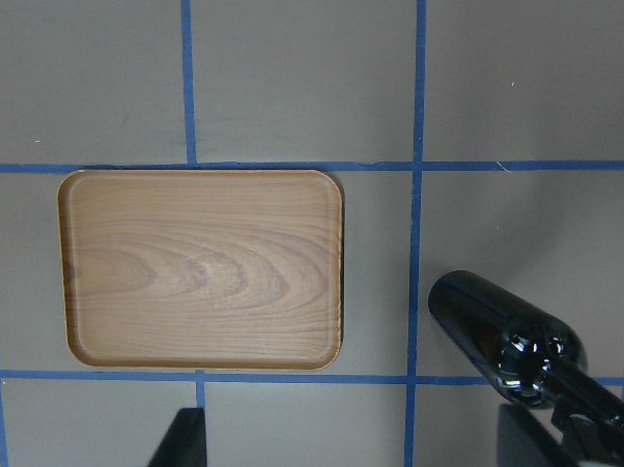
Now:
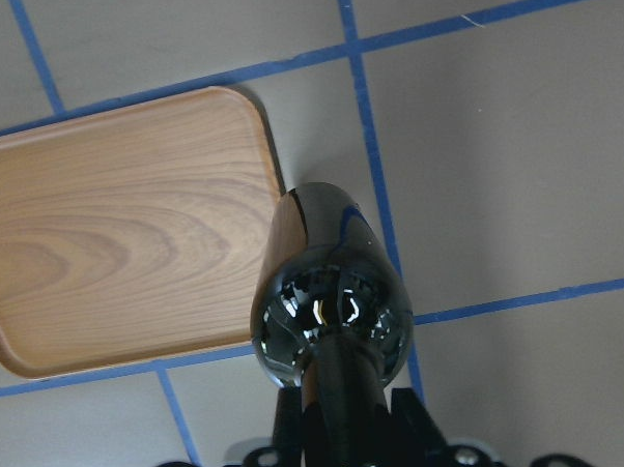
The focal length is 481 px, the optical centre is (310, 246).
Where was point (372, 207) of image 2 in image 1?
[406, 283]
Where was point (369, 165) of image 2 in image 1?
[410, 251]
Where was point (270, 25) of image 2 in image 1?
[361, 137]
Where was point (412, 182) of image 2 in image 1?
[439, 271]
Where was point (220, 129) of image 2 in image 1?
[306, 200]
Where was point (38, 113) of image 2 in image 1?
[175, 160]
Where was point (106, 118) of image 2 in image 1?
[224, 173]
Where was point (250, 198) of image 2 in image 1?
[315, 255]
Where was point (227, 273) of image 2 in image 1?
[280, 311]
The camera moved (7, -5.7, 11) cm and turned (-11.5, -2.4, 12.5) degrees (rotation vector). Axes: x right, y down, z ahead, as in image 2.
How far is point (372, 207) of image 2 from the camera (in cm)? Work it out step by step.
In image 1: (406, 283)
Lens distortion: small
With the camera's turn undone = (406, 283) rotated by (11.5, 2.4, -12.5) degrees = (423, 162)
Disparity in x = 423 - 372 = 51 px
Pixels from centre = 423 - 310 = 113 px
Depth = (focal length * move right - pixels from centre * move ahead) / disparity = (481 * 7 - 113 * 11) / 51 = (3367 - 1243) / 51 = 2124 / 51 = 41.6 cm
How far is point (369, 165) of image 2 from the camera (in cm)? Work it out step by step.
In image 1: (410, 251)
Lens distortion: small
With the camera's turn undone = (410, 251) rotated by (11.5, 2.4, -12.5) degrees = (422, 129)
Disparity in x = 422 - 369 = 53 px
Pixels from centre = 422 - 310 = 112 px
Depth = (focal length * move right - pixels from centre * move ahead) / disparity = (481 * 7 - 112 * 11) / 53 = (3367 - 1232) / 53 = 2135 / 53 = 40.3 cm
